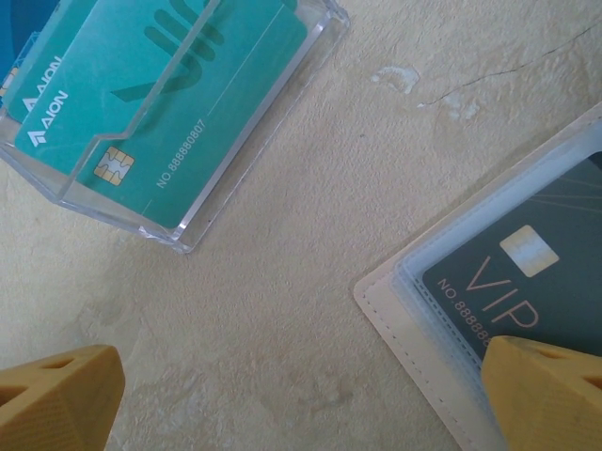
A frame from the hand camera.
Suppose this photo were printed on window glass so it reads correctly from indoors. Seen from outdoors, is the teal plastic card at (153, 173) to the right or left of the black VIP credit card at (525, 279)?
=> right
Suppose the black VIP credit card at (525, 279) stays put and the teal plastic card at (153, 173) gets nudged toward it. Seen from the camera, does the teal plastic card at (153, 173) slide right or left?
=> right
